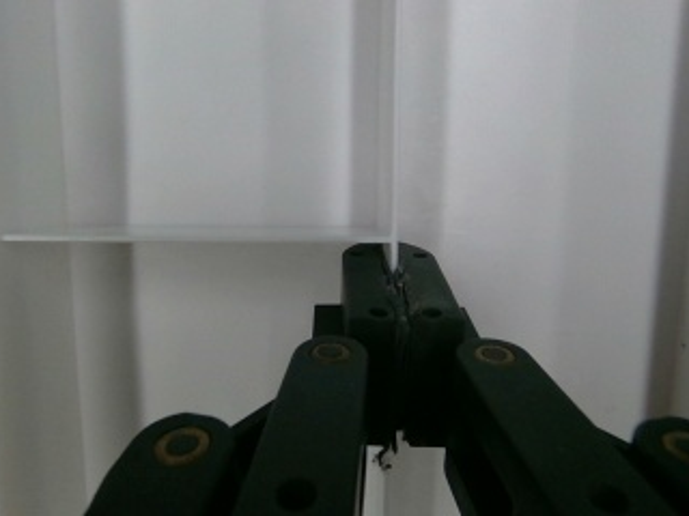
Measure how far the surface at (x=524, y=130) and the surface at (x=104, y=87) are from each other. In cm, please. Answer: 15.4 cm
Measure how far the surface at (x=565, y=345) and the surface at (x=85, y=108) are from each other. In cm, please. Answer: 20.1 cm
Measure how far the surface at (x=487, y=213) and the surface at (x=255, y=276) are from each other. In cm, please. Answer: 8.9 cm
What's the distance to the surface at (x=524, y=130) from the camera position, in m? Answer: 0.168 m
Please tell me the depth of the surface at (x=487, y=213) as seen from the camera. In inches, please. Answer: 6.8 in
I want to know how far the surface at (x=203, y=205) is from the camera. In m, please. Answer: 0.175 m
